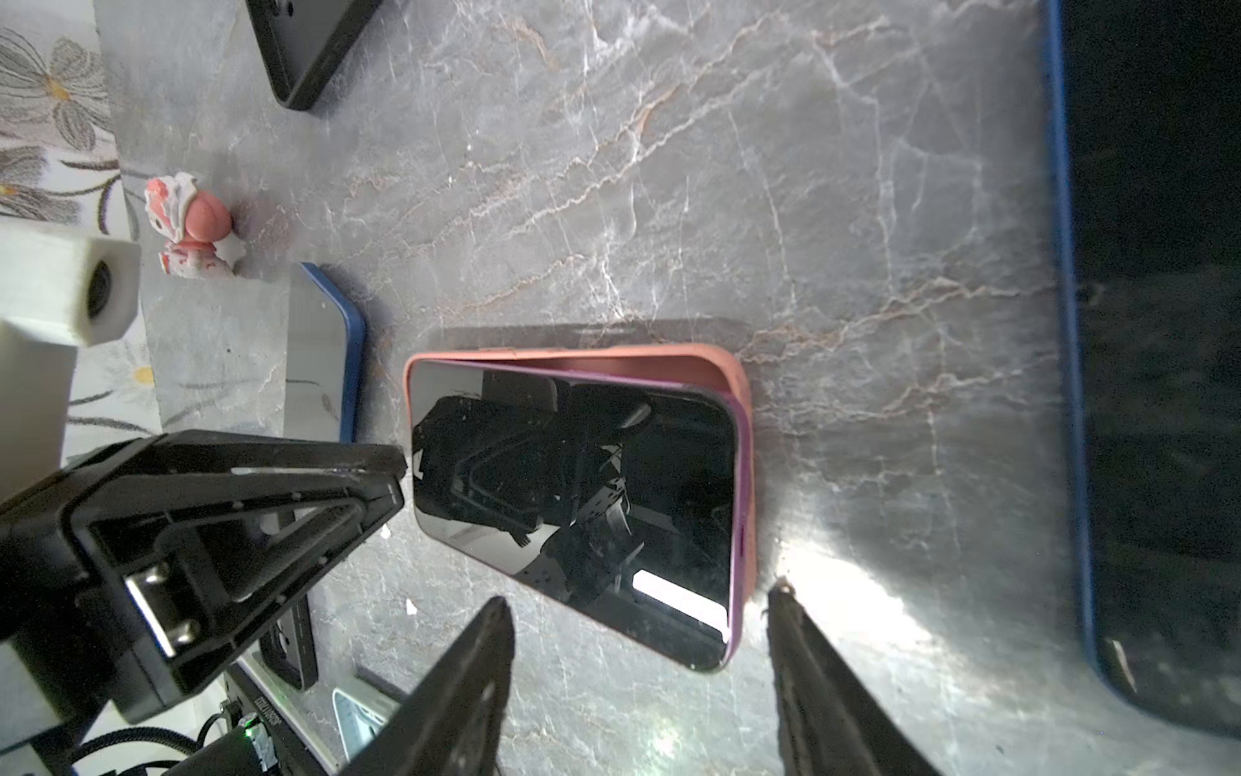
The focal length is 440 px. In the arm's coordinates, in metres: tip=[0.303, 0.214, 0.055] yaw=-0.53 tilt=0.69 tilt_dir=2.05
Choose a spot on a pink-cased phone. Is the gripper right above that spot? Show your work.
Pink-cased phone: pixel (743, 480)
Going straight down, the gripper lands at: (684, 570)
Gap right in the image ~ 0.014 m
Gap up in the image ~ 0.024 m
Image right, in the arm's axes = (cos(yaw), sin(yaw)) = (cos(-0.53), sin(-0.53)) = (0.863, -0.506)
Image up, in the arm's axes = (-sin(yaw), cos(yaw)) = (0.506, 0.863)
Move = gap right * image right + gap up * image up = 0.014 * (0.863, -0.506) + 0.024 * (0.506, 0.863) = (0.024, 0.014) m
New position = tip + move = (0.303, 0.214) + (0.024, 0.014) = (0.327, 0.228) m
Distance to move = sqrt(0.024**2 + 0.014**2) = 0.028 m
Lined up (within 0.02 m)? 0.028 >= 0.02, so no
